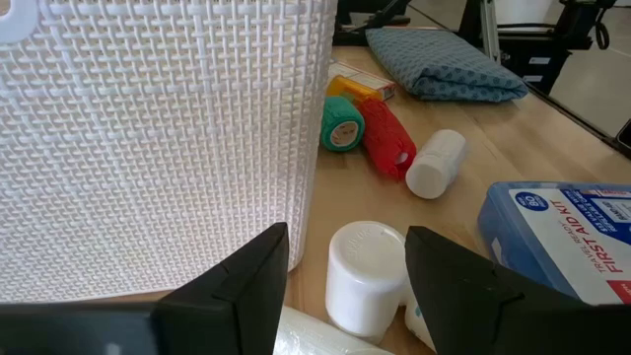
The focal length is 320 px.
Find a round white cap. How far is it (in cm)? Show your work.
Location: (428, 176)
Endpoints: (416, 195), (440, 159)
Size in pixels = sqrt((440 - 416)^2 + (195 - 159)^2) = 43 px
Real size ≈ 4.1 cm
Depth = focal length * real size / size in pixels = 320 * 4.1 / 43 = 30.5 cm
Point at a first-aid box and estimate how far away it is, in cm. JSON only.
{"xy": [555, 225], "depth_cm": 20.9}
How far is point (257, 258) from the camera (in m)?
0.077
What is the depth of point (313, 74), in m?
0.128
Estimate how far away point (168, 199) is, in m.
0.155
